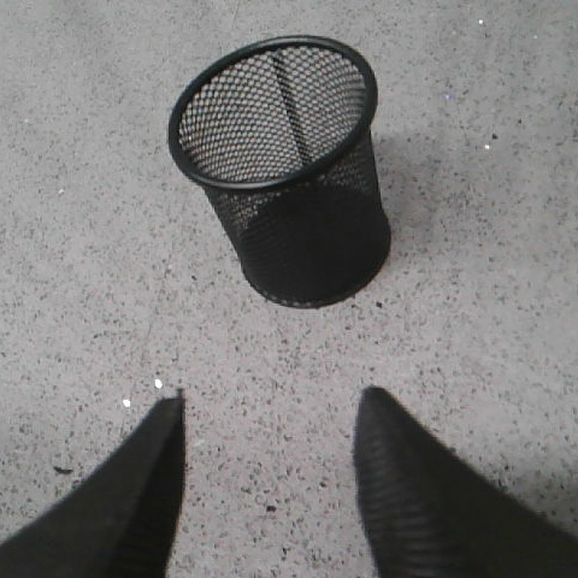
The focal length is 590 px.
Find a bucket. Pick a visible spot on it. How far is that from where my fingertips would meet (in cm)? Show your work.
Where the fingertips would meet: at (275, 436), depth ≈ 11.7 cm
Bucket: at (292, 181), depth ≈ 21.8 cm
Forward = object depth - fingertip depth = 21.8 - 11.7 = 10.1 cm
Right of the fingertips ≈ 0.7 cm
Down from the fingertips ≈ -6.7 cm
Distance = √(forward² + right² + down²) = √(10.1² + 0.7² + (-6.7)²) = 12.1 cm
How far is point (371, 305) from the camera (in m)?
0.29
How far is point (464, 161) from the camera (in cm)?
32.3
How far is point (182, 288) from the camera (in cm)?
32.5
